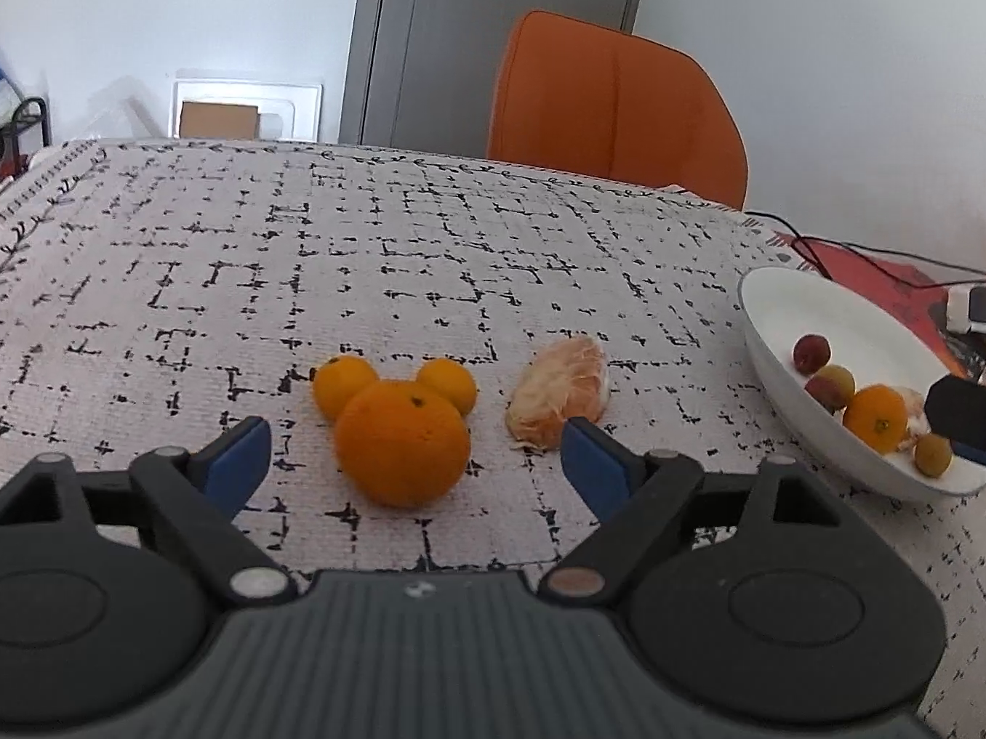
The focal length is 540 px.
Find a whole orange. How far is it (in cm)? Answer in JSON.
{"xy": [401, 439], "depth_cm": 15.3}
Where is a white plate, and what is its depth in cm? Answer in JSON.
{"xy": [785, 304], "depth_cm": 29.0}
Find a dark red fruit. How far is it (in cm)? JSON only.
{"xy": [814, 350], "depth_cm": 25.2}
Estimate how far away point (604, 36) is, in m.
0.733
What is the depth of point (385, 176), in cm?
40.7
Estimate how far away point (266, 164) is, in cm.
39.5
